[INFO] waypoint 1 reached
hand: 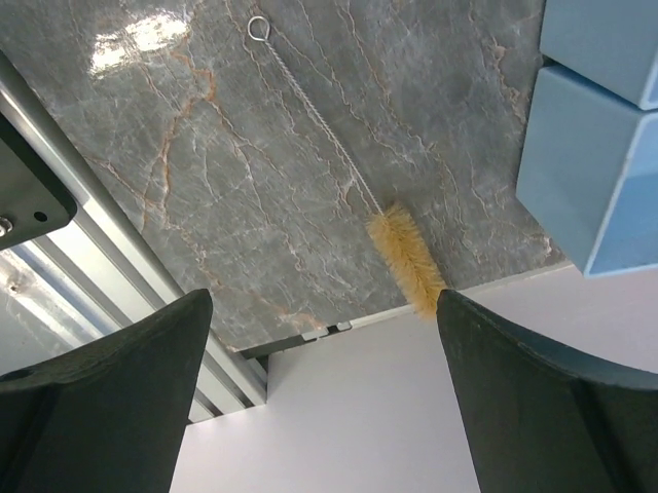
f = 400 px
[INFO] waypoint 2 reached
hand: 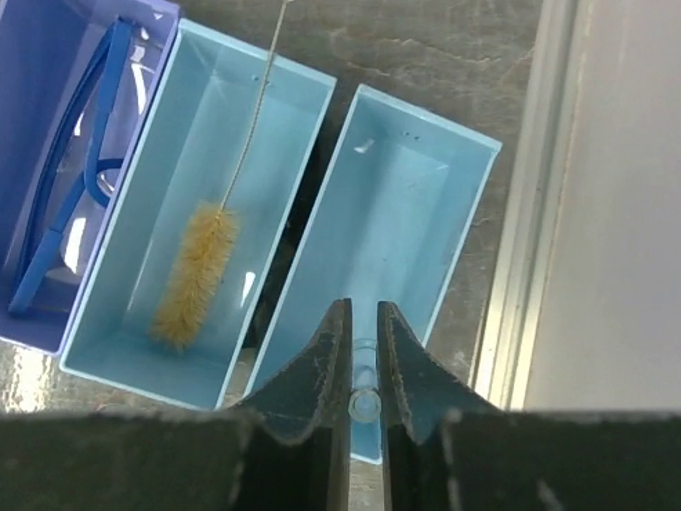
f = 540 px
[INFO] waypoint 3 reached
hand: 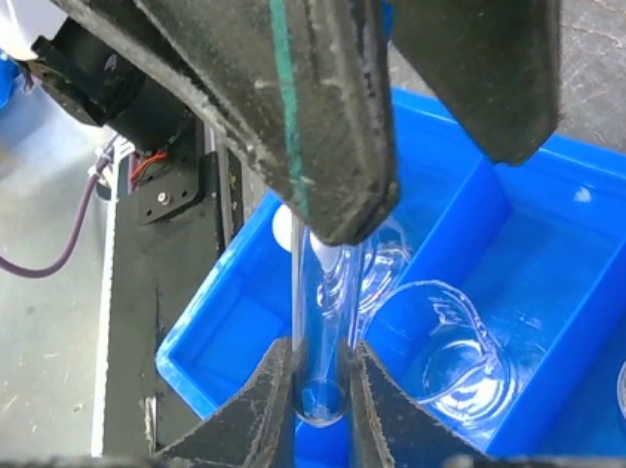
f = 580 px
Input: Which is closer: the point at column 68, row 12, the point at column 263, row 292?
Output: point at column 68, row 12
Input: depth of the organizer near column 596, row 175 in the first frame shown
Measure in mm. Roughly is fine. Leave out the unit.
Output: 156
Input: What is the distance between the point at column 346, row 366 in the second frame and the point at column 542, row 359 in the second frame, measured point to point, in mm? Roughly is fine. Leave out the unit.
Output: 274
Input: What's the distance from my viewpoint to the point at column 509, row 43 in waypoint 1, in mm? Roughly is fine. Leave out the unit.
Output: 182
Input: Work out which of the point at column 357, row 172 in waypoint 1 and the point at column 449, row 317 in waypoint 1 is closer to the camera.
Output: point at column 449, row 317 in waypoint 1
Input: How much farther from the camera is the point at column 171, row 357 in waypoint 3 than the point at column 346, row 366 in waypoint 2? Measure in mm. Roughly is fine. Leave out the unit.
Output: 213
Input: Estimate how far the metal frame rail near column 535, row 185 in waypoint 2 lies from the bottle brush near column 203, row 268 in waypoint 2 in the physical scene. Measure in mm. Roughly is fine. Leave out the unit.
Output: 213
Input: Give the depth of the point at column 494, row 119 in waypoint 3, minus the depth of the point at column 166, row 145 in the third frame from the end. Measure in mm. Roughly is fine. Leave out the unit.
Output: -95
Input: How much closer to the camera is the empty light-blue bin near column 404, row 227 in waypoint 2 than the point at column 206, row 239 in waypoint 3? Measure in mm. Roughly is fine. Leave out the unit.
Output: 141
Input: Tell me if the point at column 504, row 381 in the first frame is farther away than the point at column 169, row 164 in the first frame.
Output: no
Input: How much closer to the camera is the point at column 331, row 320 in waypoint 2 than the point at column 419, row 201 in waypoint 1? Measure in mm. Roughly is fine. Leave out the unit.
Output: 102
